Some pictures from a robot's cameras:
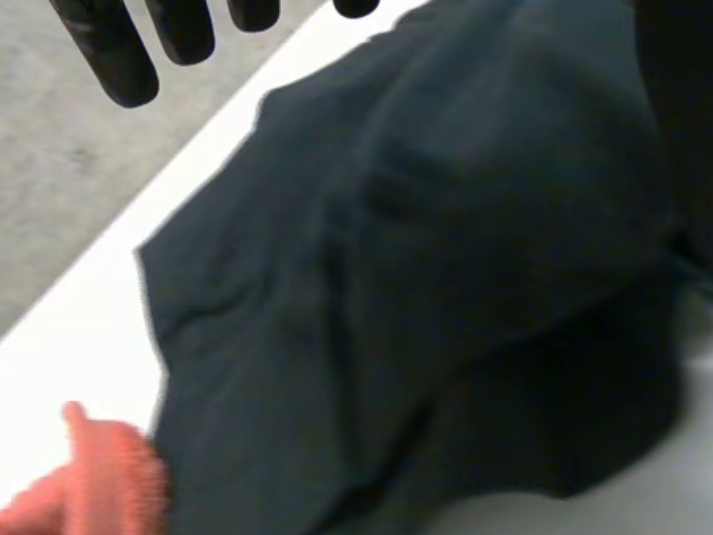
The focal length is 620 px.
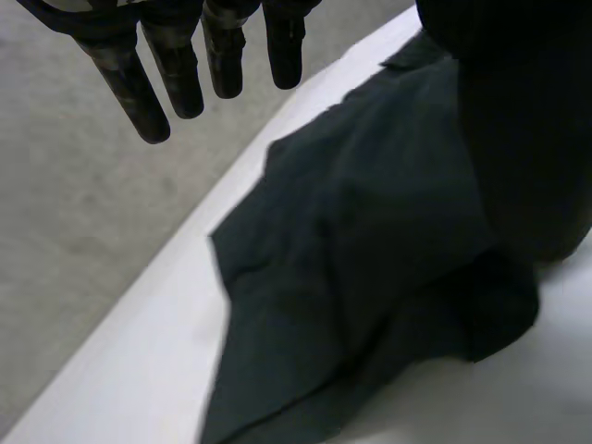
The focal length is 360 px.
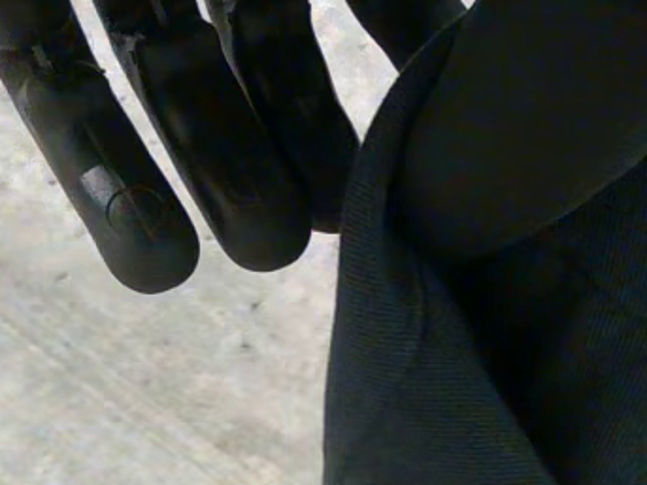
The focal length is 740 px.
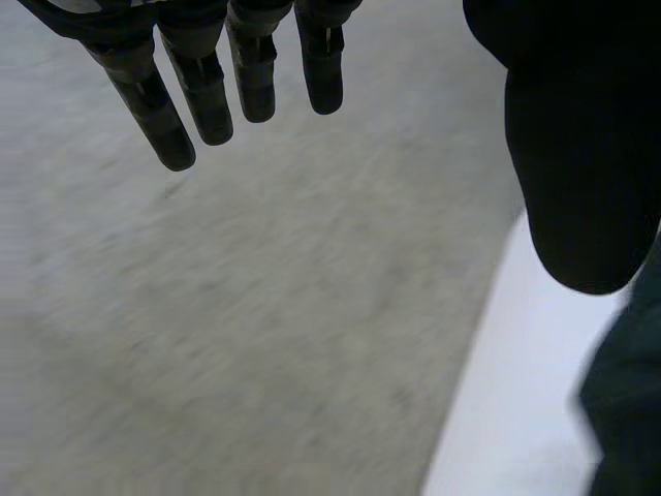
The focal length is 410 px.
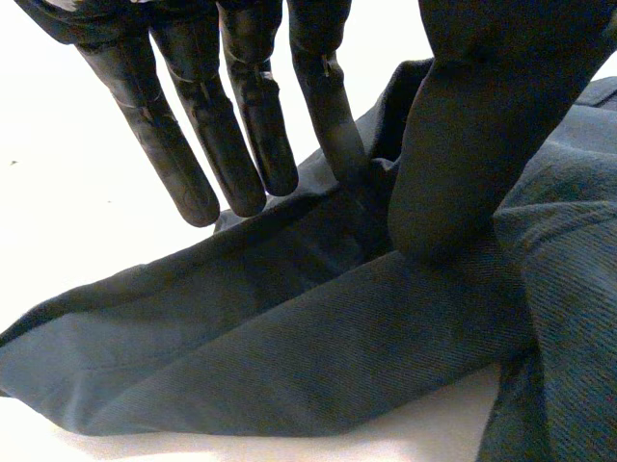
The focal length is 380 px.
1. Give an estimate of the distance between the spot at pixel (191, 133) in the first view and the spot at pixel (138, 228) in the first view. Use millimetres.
216 millimeters
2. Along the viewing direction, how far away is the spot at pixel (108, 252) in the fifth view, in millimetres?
537 millimeters
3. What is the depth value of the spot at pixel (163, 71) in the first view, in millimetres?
733 millimeters
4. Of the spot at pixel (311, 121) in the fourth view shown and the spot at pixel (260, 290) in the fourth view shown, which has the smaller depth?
the spot at pixel (260, 290) in the fourth view shown
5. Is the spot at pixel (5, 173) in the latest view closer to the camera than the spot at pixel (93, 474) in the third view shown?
yes
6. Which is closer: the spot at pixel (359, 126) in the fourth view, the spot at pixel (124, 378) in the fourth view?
the spot at pixel (124, 378) in the fourth view
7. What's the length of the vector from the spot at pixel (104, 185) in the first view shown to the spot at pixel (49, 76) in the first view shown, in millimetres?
128 millimeters
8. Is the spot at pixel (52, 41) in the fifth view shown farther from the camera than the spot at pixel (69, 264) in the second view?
no
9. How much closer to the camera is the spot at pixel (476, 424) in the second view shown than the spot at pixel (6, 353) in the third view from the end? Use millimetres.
487 millimeters
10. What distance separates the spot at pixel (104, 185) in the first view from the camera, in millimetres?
692 millimeters
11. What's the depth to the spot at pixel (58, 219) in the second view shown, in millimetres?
596 millimeters
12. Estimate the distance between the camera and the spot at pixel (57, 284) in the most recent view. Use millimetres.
487 millimeters
